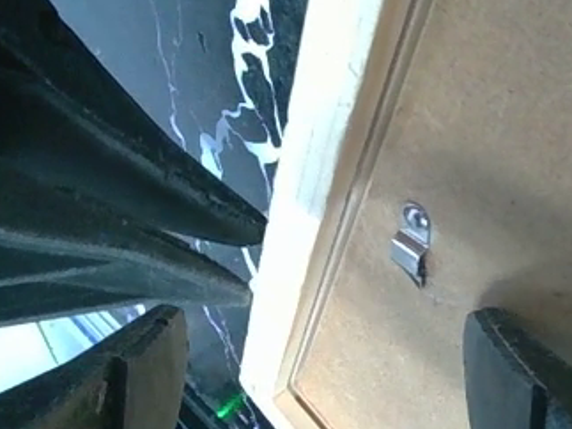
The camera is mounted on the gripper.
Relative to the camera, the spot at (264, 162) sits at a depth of 21.3 centimetres.
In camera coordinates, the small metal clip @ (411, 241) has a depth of 15.3 centimetres.
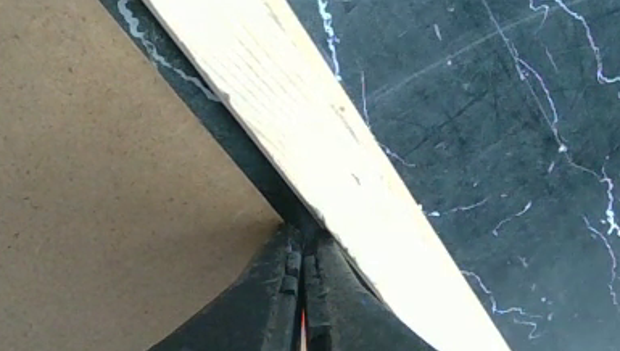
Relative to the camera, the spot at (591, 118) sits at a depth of 18.1 centimetres.
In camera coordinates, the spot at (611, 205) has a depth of 20.1 centimetres.
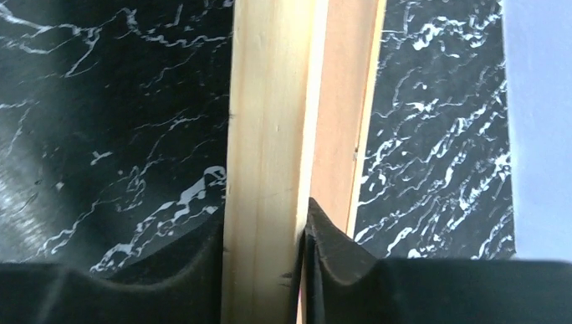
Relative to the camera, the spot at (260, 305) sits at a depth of 10.3 centimetres.
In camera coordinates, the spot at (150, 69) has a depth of 28.4 centimetres.
